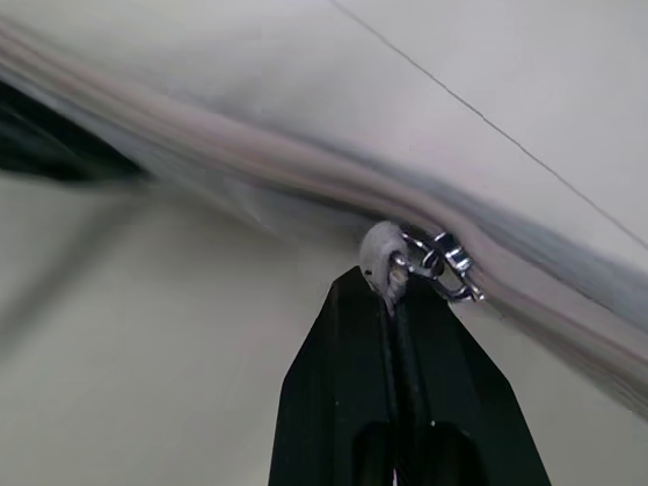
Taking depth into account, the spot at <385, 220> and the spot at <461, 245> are 1.4 cm apart.
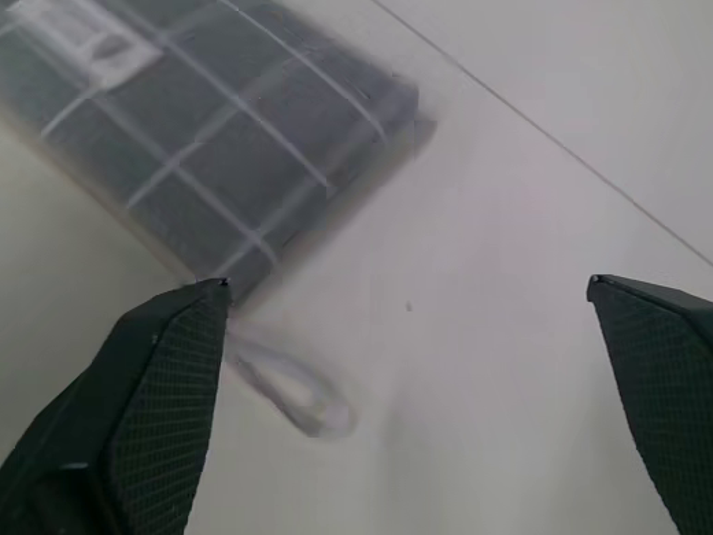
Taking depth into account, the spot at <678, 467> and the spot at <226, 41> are 22.6 cm apart.
